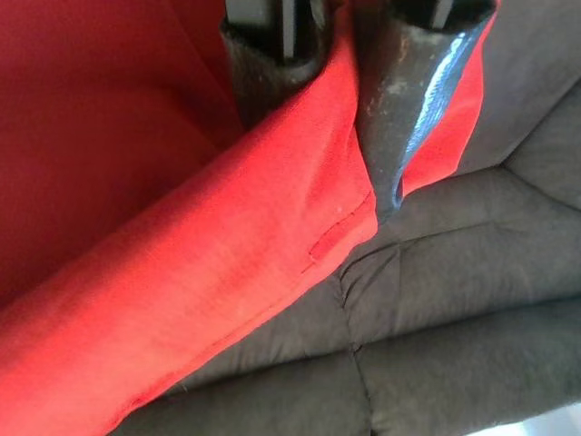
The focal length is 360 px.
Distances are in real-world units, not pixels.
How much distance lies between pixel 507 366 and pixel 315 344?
39.3 cm

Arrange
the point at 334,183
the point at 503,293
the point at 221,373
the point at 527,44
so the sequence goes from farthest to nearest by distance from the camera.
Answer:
the point at 503,293 → the point at 221,373 → the point at 527,44 → the point at 334,183

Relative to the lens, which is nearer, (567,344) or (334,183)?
(334,183)

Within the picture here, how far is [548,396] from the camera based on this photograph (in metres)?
0.724

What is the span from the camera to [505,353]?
2.394ft

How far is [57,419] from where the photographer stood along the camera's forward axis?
6.6 cm

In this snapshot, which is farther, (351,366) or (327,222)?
(351,366)

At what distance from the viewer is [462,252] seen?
784 mm

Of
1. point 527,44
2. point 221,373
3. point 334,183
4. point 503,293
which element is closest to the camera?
point 334,183

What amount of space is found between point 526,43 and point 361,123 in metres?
0.615

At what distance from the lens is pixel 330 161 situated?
6.1 centimetres

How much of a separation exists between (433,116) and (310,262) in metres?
0.034

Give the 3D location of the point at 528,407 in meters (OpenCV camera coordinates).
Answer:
(0.480, 0.377, 0.722)

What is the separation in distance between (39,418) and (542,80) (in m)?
0.754

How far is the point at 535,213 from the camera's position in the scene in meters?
0.814

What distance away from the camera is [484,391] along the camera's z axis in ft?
2.315

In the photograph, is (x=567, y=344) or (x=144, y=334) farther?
(x=567, y=344)

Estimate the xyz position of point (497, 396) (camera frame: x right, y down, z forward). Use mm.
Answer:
(407, 348, 708)

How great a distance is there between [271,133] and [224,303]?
0.103 ft

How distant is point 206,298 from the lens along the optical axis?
0.205 ft

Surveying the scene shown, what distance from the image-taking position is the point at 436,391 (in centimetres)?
69.9

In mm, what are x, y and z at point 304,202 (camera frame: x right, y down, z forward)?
(2, -3, 61)
